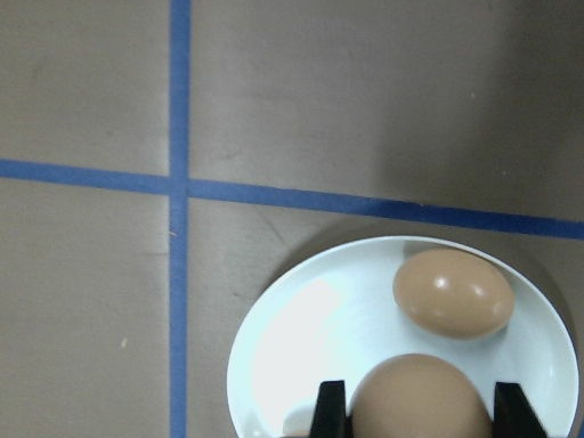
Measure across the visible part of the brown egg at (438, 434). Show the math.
True span ~ 3.7 cm
Endpoints: (351, 434), (491, 434)
Span in the image = 491 - 351 = 140 px
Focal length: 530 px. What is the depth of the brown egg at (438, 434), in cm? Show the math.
Distance = focal length * true span / span in the image = 530 * 3.7 / 140 = 14.0 cm
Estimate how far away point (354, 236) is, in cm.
26.8
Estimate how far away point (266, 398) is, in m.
0.290
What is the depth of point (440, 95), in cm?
24.5
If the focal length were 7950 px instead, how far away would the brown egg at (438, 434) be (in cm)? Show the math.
Distance = focal length * true span / span in the image = 7950 * 3.7 / 140 = 210.1 cm
